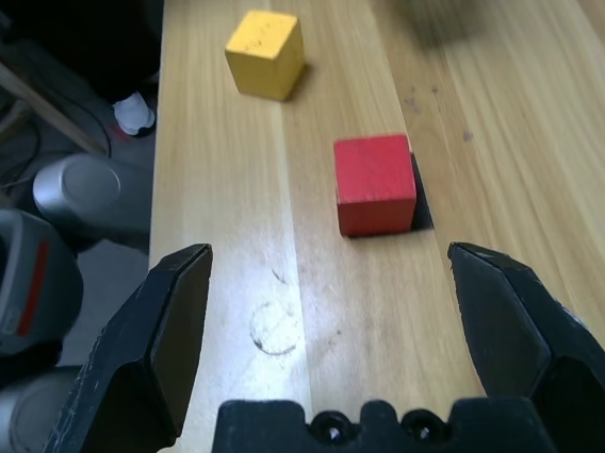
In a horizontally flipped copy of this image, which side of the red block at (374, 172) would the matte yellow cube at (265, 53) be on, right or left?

right

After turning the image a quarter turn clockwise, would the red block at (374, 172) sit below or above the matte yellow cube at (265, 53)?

below

